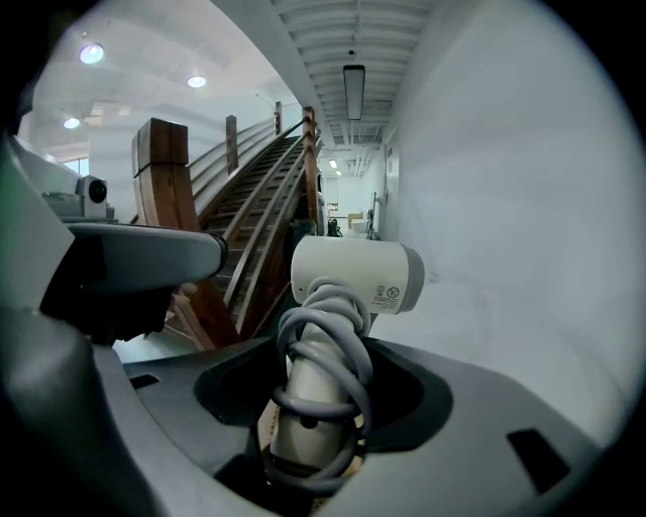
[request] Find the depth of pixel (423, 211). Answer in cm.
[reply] ~128.1 cm
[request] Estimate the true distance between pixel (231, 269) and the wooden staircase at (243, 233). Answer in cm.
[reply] ~43.6 cm
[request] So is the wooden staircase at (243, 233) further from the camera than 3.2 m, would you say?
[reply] no
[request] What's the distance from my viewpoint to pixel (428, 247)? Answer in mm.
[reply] ~1197 mm
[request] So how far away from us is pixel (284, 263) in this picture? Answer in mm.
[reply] ~1647 mm
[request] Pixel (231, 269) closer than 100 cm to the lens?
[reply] no
